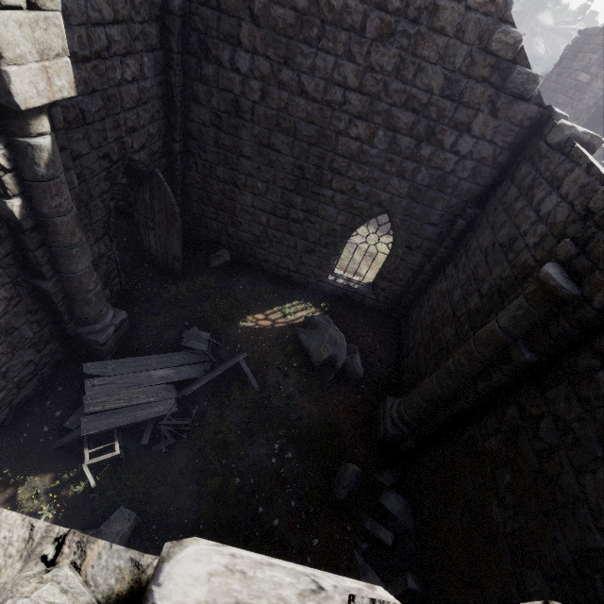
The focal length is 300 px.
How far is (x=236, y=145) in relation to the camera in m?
8.42

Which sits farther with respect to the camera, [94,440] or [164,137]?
[164,137]

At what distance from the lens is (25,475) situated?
5730mm

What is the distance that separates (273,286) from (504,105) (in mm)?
7967

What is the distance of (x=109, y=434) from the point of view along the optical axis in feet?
21.6

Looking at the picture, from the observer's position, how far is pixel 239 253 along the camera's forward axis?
1095cm

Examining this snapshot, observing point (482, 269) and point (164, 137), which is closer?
point (482, 269)

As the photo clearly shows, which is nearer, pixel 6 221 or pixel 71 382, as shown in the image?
pixel 6 221

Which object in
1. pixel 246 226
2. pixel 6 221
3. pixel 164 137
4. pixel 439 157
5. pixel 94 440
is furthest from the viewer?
pixel 246 226

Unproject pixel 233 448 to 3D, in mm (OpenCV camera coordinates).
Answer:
(-1559, 3343, 6879)

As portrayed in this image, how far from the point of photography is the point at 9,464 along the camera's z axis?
571 cm

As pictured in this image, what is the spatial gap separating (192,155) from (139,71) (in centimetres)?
248

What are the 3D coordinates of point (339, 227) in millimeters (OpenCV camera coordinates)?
(1166, -2317, 9445)

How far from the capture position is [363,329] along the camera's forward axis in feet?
35.5

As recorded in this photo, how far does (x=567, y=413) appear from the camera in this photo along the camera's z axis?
13.6 ft

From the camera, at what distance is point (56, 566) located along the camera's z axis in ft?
4.08

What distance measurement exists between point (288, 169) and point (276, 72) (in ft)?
7.27

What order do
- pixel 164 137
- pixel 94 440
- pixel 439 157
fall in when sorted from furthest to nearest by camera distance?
1. pixel 164 137
2. pixel 439 157
3. pixel 94 440

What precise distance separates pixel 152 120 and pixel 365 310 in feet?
28.8

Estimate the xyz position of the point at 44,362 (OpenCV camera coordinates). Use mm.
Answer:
(-5638, 1335, 6621)

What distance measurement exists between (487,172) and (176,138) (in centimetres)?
831

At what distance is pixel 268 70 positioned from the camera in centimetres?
712

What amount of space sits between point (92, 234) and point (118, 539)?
19.1ft
